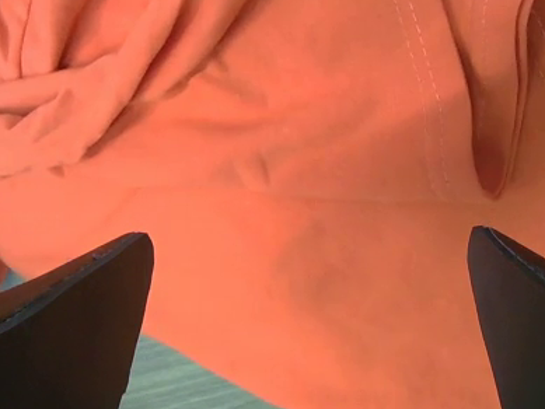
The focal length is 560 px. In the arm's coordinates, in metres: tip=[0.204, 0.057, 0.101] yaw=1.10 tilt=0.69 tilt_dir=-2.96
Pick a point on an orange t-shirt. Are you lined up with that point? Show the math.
Orange t-shirt: at (269, 83)
Going straight down, the gripper lands at: (397, 164)
Gap right in the image ≈ -0.057 m
Gap up in the image ≈ 0.026 m
Image right, in the arm's axes = (cos(yaw), sin(yaw)) = (cos(1.10), sin(1.10)) = (0.454, 0.891)
Image up, in the arm's axes = (-sin(yaw), cos(yaw)) = (-0.891, 0.454)
Move = gap right · image right + gap up · image up = -0.057 · (0.454, 0.891) + 0.026 · (-0.891, 0.454) = (-0.049, -0.039) m
New position = tip + move = (0.204, 0.057) + (-0.049, -0.039) = (0.155, 0.018) m
Distance to move = √((-0.049)² + (-0.039)²) = 0.063 m
Lined up (within 0.02 m)? 0.063 ≥ 0.02, so no
